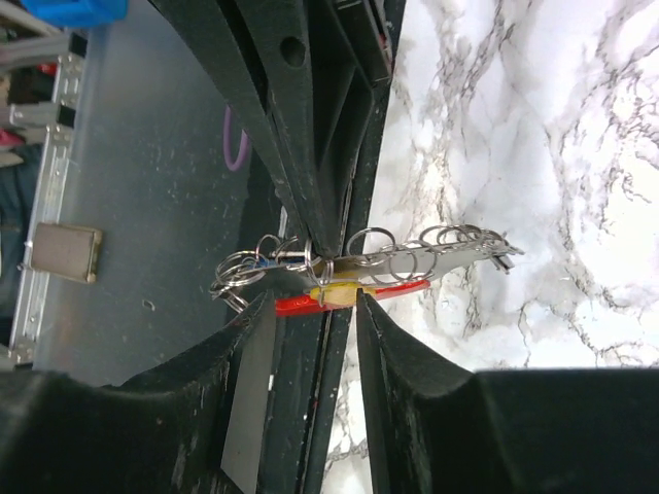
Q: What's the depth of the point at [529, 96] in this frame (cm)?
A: 33.3 centimetres.
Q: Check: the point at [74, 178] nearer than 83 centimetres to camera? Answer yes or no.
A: Yes.
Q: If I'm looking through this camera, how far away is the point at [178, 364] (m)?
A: 0.085 metres.
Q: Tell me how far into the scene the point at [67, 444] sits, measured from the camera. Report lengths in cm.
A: 3.8 centimetres.
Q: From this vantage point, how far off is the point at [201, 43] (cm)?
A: 13.2 centimetres.
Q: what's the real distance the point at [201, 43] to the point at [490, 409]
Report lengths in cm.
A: 13.9 centimetres.
